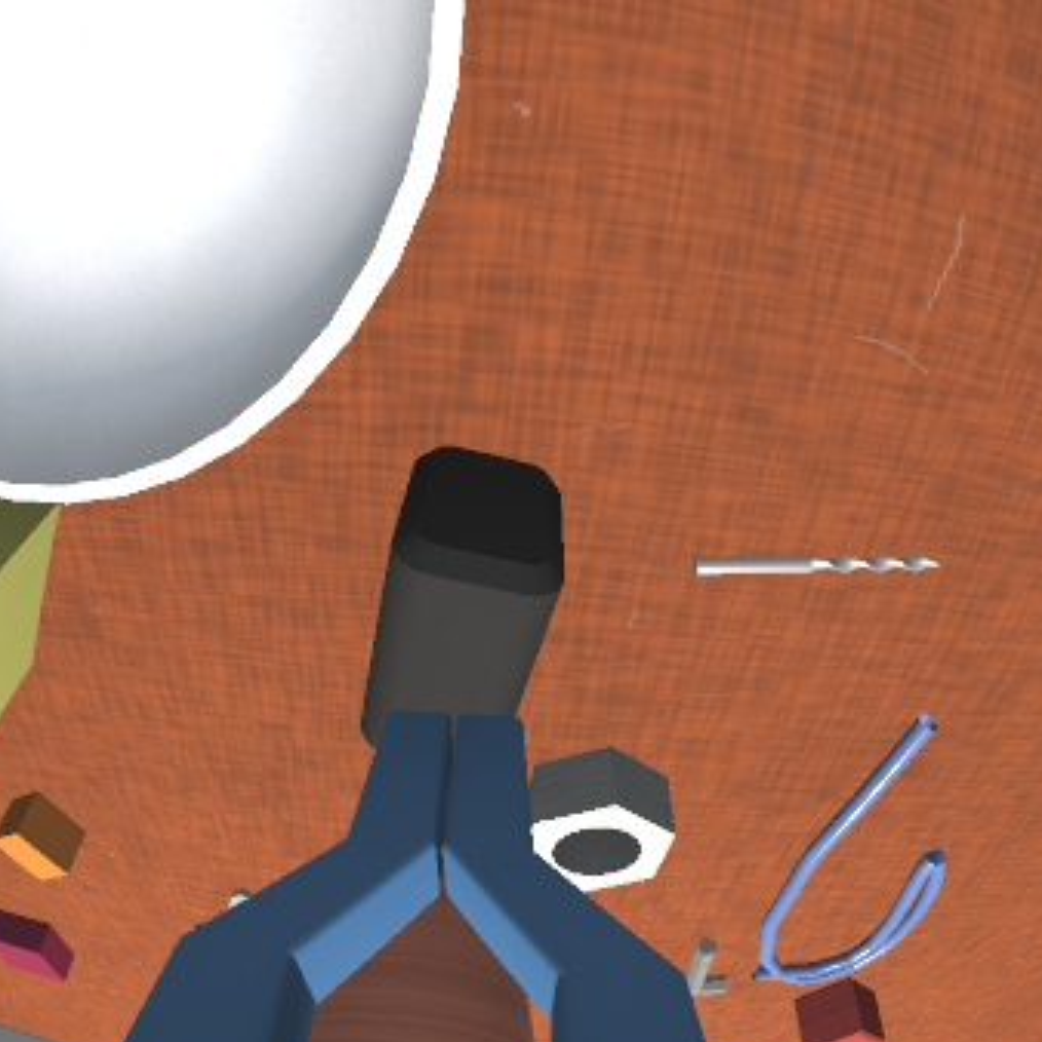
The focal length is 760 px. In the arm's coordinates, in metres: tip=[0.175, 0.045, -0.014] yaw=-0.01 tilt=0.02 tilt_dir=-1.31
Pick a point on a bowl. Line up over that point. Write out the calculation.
Bowl: at (75, 214)
Where the gripper would land: (455, 745)
Gap right in the image ≈ -0.063 m
Gap up in the image ≈ 0.078 m
Image right, in the arm's axes = (cos(yaw), sin(yaw)) = (cos(-0.01), sin(-0.01)) = (1.000, -0.010)
Image up, in the arm's axes = (-sin(yaw), cos(yaw)) = (0.010, 1.000)
Move = gap right × image right + gap up × image up = -0.063 × (1.000, -0.010) + 0.078 × (0.010, 1.000) = (-0.062, 0.079) m
New position = tip + move = (0.175, 0.045) + (-0.062, 0.079) = (0.113, 0.124) m
Distance to move = √((-0.062)² + 0.079²) = 0.100 m
Lined up already (within 0.02 m)? 0.100 ≥ 0.02, so no
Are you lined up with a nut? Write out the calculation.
Nut: at (602, 799)
Where the gripper would land: (455, 745)
Gap right in the image ≈ 0.027 m
Gap up in the image ≈ -0.040 m
Image right, in the arm's axes = (cos(yaw), sin(yaw)) = (cos(-0.01), sin(-0.01)) = (1.000, -0.010)
Image up, in the arm's axes = (-sin(yaw), cos(yaw)) = (0.010, 1.000)
Move = gap right × image right + gap up × image up = 0.027 × (1.000, -0.010) + (-0.040) × (0.010, 1.000) = (0.027, -0.040) m
New position = tip + move = (0.175, 0.045) + (0.027, -0.040) = (0.202, 0.005) m
Distance to move = √(0.027² + (-0.040)²) = 0.048 m
Lined up (within 0.02 m)? 0.048 ≥ 0.02, so no
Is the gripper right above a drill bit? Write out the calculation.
Drill bit: at (806, 565)
Where the gripper would land: (455, 745)
Gap right in the image ≈ 0.061 m
Gap up in the image ≈ 0.015 m
Image right, in the arm's axes = (cos(yaw), sin(yaw)) = (cos(-0.01), sin(-0.01)) = (1.000, -0.010)
Image up, in the arm's axes = (-sin(yaw), cos(yaw)) = (0.010, 1.000)
Move = gap right × image right + gap up × image up = 0.061 × (1.000, -0.010) + 0.015 × (0.010, 1.000) = (0.061, 0.014) m
New position = tip + move = (0.175, 0.045) + (0.061, 0.014) = (0.236, 0.059) m
Distance to move = √(0.061² + 0.014²) = 0.063 m
Lined up (within 0.02 m)? 0.063 ≥ 0.02, so no
